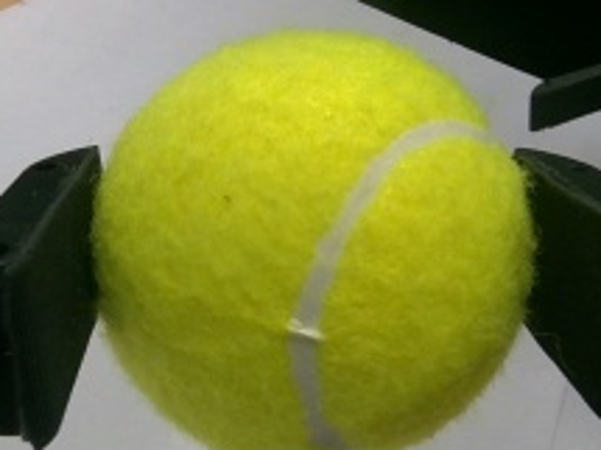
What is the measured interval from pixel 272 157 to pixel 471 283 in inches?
1.15

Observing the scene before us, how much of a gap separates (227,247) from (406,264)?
0.021m

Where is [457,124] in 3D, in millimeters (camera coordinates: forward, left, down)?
(84, -21, -14)

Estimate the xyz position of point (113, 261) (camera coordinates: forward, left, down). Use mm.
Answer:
(85, 27, 5)

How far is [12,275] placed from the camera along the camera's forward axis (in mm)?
68

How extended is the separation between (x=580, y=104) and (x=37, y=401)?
0.305 m

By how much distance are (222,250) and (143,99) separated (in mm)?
306

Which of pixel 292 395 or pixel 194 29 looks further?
pixel 194 29

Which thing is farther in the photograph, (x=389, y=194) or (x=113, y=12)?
(x=113, y=12)

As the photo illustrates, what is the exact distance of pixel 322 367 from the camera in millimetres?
73

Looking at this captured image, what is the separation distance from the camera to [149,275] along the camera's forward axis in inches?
3.08

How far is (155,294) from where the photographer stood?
0.078 meters

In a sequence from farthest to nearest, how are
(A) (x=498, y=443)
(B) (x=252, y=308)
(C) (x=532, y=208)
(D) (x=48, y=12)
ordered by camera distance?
(D) (x=48, y=12)
(A) (x=498, y=443)
(C) (x=532, y=208)
(B) (x=252, y=308)

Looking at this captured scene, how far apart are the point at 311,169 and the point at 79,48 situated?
35.1 centimetres

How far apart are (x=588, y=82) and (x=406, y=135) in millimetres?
267

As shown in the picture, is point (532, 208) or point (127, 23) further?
point (127, 23)

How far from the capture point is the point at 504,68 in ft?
1.565

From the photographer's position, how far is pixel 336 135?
7.5 cm

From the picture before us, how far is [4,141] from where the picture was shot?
0.304 meters

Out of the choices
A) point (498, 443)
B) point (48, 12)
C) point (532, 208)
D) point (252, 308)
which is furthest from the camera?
point (48, 12)

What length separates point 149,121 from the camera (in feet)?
0.280

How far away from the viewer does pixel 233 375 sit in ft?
0.248

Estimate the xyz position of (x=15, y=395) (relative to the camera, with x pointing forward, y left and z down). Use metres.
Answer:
(0.073, 0.036, 0.022)
